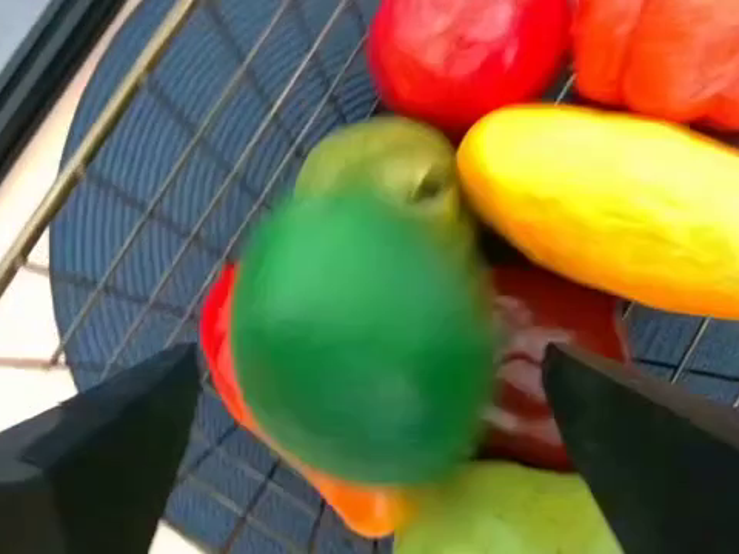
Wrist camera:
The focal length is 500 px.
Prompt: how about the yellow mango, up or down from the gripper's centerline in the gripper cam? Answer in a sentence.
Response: To aim directly at the yellow mango, the end effector must shift, in its own camera frame, up.

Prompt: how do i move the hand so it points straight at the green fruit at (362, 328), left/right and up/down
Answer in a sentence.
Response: In the plane at right angles to the fingers, the tool must move to align with the green fruit at (362, 328) by 0.2 cm left and 0.7 cm up.

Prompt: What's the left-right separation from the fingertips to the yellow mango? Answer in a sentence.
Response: Centering the tool tip on the yellow mango calls for a sideways translation of 8.3 cm right.

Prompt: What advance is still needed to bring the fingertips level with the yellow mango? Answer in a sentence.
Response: Looking down the gripper's axis, the fingertips are behind the yellow mango by 3.5 cm.

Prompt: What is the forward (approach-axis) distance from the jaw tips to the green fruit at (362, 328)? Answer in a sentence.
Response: Looking down the gripper's axis, the fingertips are behind the green fruit at (362, 328) by 0.6 cm.

